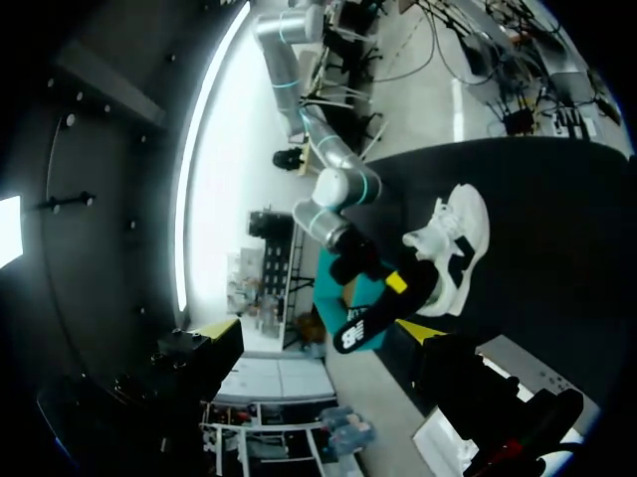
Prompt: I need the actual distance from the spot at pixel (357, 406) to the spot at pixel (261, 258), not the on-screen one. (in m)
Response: roughly 2.48 meters

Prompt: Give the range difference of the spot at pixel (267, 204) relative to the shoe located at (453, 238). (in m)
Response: roughly 2.85 meters

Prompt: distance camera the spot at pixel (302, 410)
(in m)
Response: roughly 2.33 meters

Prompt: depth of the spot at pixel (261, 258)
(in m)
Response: roughly 3.07 meters

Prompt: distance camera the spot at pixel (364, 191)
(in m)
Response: roughly 0.56 meters

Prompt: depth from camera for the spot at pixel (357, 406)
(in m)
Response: roughly 1.98 meters

